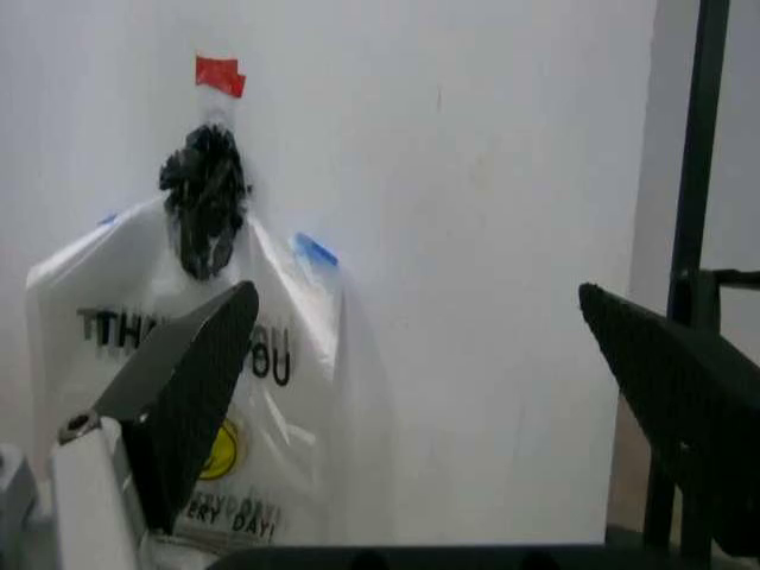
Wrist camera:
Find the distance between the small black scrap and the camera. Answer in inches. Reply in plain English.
Approximately 16.4 inches.

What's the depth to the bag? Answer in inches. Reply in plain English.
The camera is 16.8 inches from the bag.

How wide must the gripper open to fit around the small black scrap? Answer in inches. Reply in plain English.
I'd say 3.6 inches.

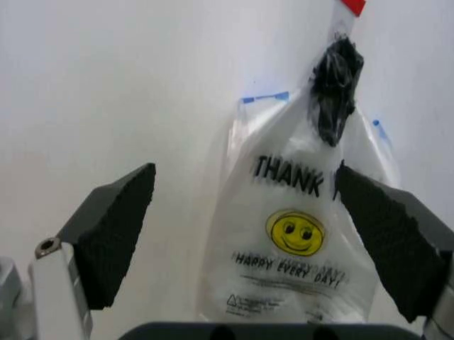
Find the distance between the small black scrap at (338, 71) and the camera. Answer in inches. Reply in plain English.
Approximately 14.2 inches.

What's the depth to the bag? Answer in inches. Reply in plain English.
The camera is 17.6 inches from the bag.

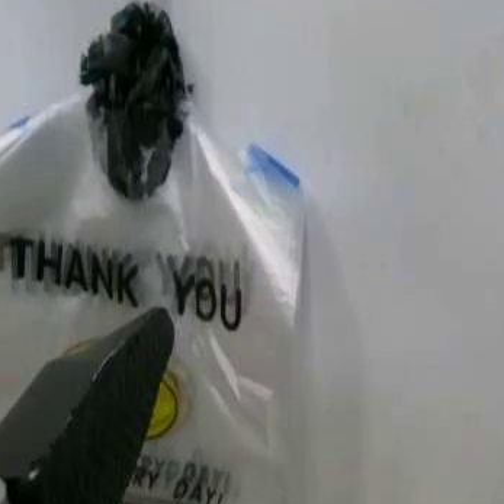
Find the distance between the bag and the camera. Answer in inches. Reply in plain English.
Approximately 17.4 inches.

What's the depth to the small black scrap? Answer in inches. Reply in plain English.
The camera is 16.0 inches from the small black scrap.

